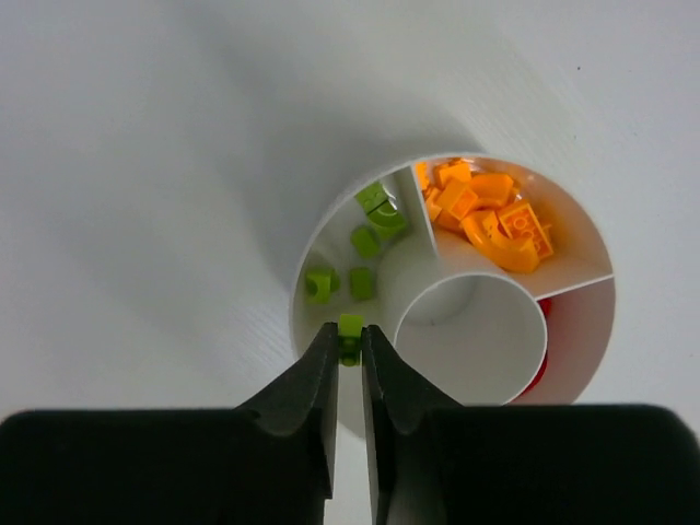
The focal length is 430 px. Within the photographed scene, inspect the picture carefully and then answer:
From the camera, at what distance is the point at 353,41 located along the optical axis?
0.800 feet

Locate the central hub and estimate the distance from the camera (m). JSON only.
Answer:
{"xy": [470, 339], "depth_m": 0.226}

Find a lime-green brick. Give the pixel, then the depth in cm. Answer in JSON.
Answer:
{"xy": [350, 325], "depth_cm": 14.6}

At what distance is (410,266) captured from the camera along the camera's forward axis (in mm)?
196

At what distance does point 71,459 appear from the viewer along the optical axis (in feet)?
0.102

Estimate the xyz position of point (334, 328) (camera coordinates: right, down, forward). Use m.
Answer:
(-0.008, 0.020, 0.139)

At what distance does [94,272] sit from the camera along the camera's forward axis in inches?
10.94

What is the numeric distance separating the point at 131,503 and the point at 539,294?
188mm

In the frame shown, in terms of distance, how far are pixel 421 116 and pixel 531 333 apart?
145 mm

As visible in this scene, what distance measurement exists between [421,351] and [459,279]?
0.170 feet

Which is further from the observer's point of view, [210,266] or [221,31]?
[210,266]

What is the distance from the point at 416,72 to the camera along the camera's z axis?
0.249 metres

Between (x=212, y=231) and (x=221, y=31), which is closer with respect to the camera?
(x=221, y=31)

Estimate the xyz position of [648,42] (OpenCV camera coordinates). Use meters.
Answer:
(0.168, -0.131, 0.247)

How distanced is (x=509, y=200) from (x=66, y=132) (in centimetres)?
25.9

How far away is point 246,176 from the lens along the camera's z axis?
0.865 feet

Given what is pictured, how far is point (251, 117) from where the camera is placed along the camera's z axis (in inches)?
10.01

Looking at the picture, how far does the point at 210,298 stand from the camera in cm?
28.4

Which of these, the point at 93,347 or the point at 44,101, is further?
the point at 93,347
